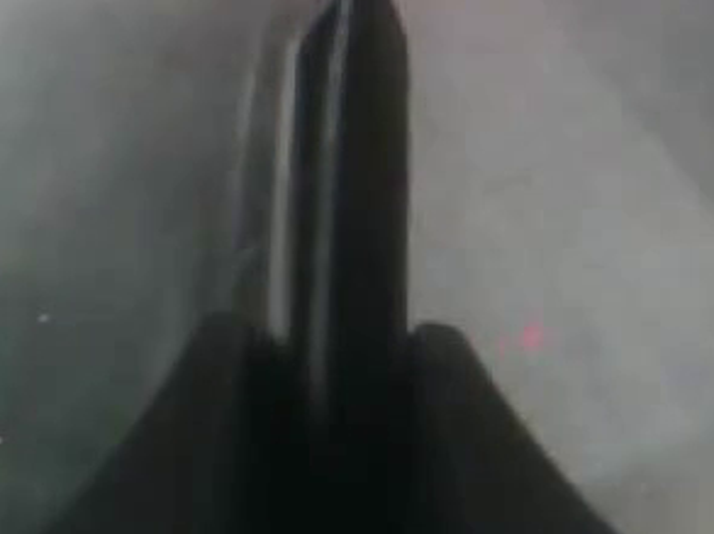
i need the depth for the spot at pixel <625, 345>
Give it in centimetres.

I'd estimate 14.7 cm.

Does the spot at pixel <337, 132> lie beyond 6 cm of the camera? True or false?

true

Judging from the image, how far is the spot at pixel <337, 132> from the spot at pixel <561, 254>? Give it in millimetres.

Estimated: 49 mm.

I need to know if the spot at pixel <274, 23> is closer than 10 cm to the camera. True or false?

false

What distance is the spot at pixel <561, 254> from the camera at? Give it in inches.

Estimated at 5.7 in.

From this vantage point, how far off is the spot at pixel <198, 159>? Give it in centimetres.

That's 13.9 cm.

